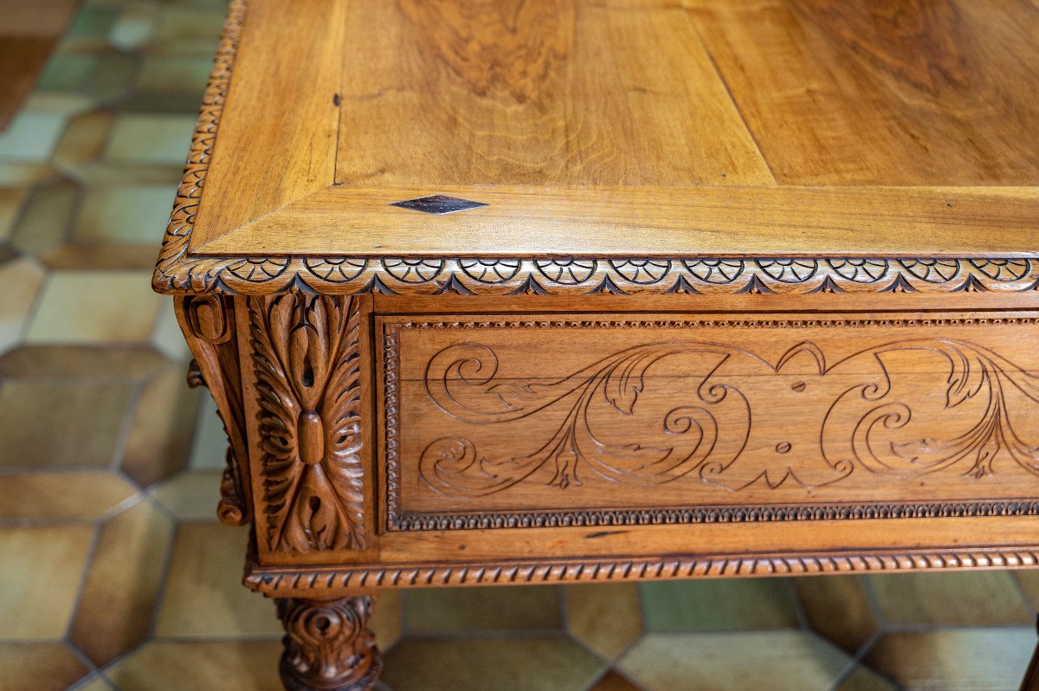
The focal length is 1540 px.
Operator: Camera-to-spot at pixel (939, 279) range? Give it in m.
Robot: From the viewpoint of this photo, the spot at pixel (939, 279) is 1.23 meters away.
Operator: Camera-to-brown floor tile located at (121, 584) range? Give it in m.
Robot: From the viewpoint of this photo, the brown floor tile located at (121, 584) is 1.73 meters away.
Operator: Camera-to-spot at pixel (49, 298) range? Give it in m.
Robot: From the viewpoint of this photo, the spot at pixel (49, 298) is 2.17 meters away.
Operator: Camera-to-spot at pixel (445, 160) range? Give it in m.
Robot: From the viewpoint of this photo, the spot at pixel (445, 160) is 1.33 meters away.
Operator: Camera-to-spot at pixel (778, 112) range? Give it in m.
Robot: From the viewpoint of this photo, the spot at pixel (778, 112) is 1.42 meters away.
